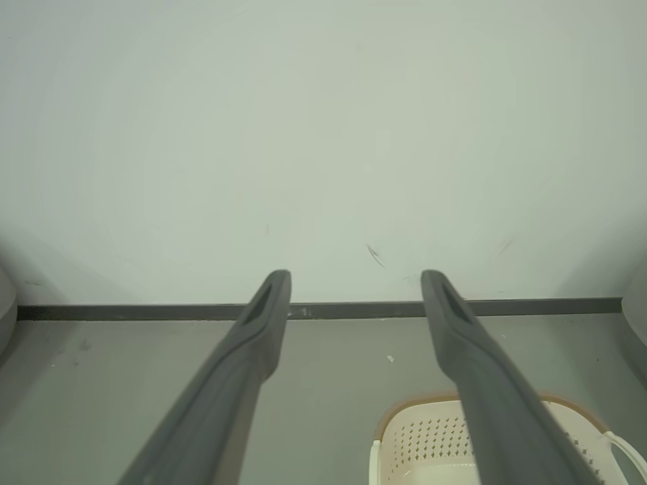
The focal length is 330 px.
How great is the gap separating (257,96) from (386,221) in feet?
0.939

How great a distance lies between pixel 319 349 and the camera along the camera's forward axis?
25.66 inches

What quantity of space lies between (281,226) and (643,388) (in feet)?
2.326

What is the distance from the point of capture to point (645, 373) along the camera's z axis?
0.496 m

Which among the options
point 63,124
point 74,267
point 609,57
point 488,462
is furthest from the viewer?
point 74,267

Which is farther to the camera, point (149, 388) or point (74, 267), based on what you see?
point (74, 267)

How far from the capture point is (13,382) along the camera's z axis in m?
0.634

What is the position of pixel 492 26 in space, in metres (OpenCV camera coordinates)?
(0.218, -0.282, 0.392)

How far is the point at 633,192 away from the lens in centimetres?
49.2

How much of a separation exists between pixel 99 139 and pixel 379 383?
0.611 metres

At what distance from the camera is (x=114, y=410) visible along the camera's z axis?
58.3cm

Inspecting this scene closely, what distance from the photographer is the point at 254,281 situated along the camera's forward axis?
690mm

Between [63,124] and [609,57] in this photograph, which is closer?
[609,57]

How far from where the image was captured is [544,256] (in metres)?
0.587

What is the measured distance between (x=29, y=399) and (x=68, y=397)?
0.225ft

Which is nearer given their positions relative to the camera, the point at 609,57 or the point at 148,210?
the point at 609,57

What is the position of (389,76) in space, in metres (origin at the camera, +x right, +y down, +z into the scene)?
(0.091, -0.232, 0.444)

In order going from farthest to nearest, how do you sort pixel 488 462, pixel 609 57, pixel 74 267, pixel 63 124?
1. pixel 74 267
2. pixel 63 124
3. pixel 609 57
4. pixel 488 462

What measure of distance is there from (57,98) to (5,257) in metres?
0.405

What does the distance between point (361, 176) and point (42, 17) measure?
49.1 cm

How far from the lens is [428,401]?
1.317 feet

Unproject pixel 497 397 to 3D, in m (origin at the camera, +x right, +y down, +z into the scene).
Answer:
(0.033, 0.030, 0.060)

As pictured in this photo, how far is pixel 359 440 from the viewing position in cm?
50.5
